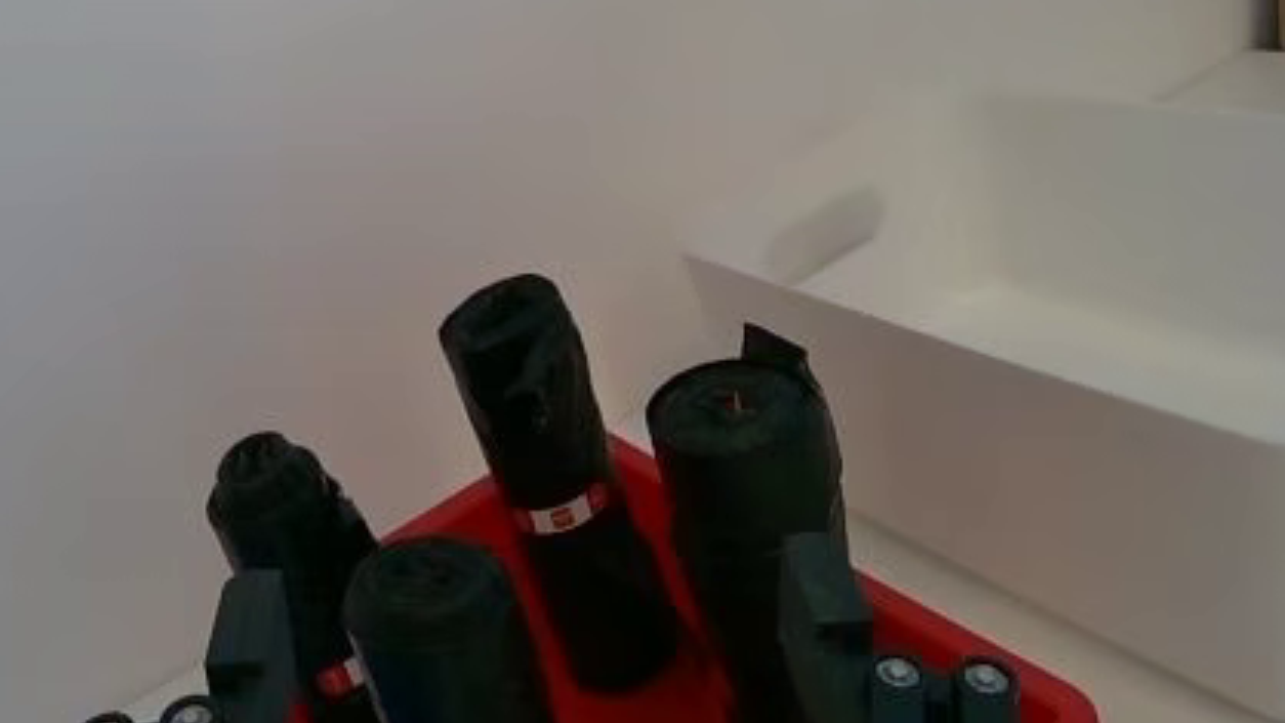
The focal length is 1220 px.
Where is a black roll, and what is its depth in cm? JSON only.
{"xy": [511, 343], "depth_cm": 39.0}
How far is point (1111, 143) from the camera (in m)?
0.537
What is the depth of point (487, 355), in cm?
38.9
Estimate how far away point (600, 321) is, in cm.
61.2
